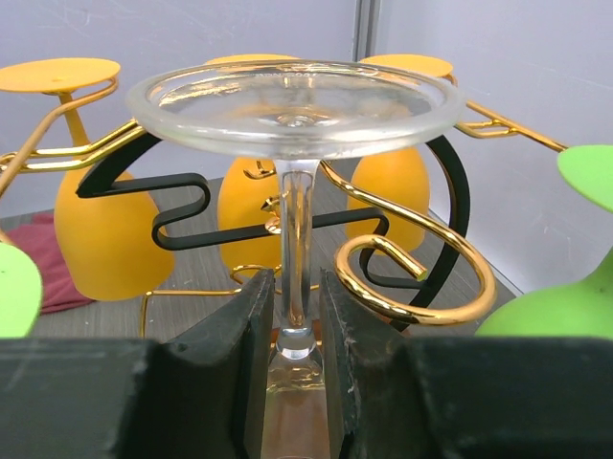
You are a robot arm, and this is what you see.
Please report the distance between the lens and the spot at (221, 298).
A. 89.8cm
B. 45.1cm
B
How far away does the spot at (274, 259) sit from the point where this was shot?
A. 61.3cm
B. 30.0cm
B
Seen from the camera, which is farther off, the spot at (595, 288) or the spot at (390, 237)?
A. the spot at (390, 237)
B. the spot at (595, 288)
A
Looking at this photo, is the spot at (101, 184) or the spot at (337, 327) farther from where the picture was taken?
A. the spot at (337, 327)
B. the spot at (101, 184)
B
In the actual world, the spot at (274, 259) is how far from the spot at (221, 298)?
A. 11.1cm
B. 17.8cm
B
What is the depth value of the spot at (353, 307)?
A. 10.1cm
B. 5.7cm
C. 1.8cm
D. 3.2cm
A
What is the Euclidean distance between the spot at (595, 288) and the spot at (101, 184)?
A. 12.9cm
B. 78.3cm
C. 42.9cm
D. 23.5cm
D
